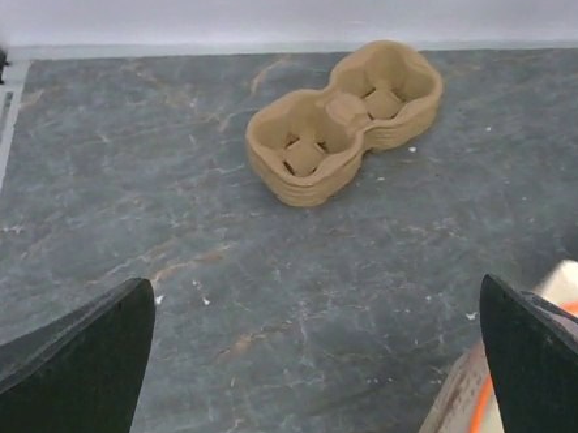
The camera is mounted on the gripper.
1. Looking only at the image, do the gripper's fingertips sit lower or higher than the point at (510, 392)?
higher
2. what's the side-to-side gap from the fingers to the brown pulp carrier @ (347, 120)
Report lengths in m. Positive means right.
0.030
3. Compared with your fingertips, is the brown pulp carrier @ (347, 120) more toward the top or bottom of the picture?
top
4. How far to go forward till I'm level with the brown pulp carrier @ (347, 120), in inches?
14.1
